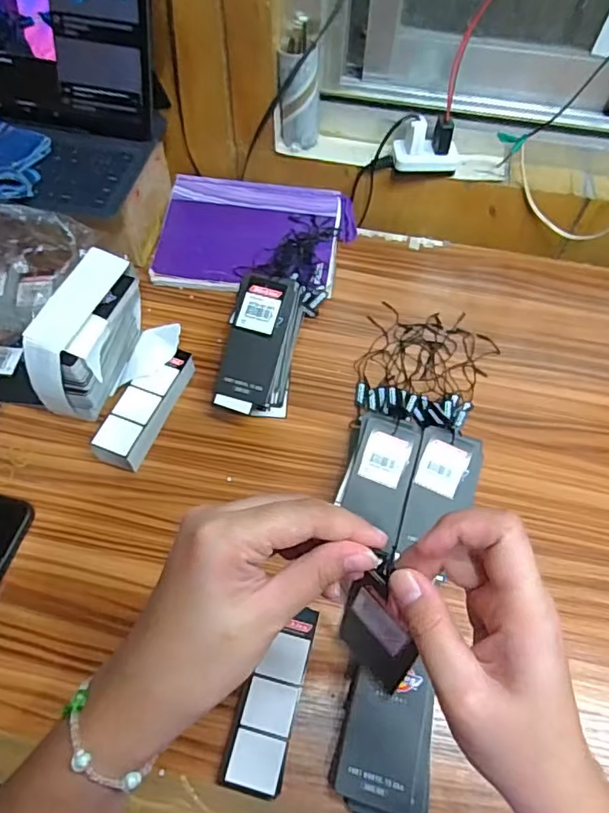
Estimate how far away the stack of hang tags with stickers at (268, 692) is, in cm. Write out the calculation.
Endpoints: (304, 608), (257, 797)
Real size ≈ 13.9 cm
Apparent size = sqrt((304 - 257)^2 + (797 - 608)^2) = 195 px
Focal length ≈ 540 px
Depth = focal length * real size / apparent size = 540 * 13.9 / 195 = 38.5 cm
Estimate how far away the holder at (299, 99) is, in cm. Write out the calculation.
Endpoints: (293, 53), (294, 151)
Real size ≈ 10.7 cm
Apparent size = sqrt((294 - 293)^2 + (151 - 53)^2) = 98 px
Depth = focal length * real size / apparent size = 540 * 10.7 / 98 = 59.0 cm
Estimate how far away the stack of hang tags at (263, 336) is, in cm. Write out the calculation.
Endpoints: (271, 277), (247, 415)
Real size ≈ 13.3 cm
Apparent size = sqrt((271 - 247)^2 + (415 - 277)^2) = 140 px
Depth = focal length * real size / apparent size = 540 * 13.3 / 140 = 51.3 cm
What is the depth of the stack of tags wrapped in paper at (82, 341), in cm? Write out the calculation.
Endpoints: (118, 255), (47, 409)
Real size ≈ 15.8 cm
Apparent size = sqrt((118 - 47)^2 + (409 - 255)^2) = 170 px
Depth = focal length * real size / apparent size = 540 * 15.8 / 170 = 50.2 cm
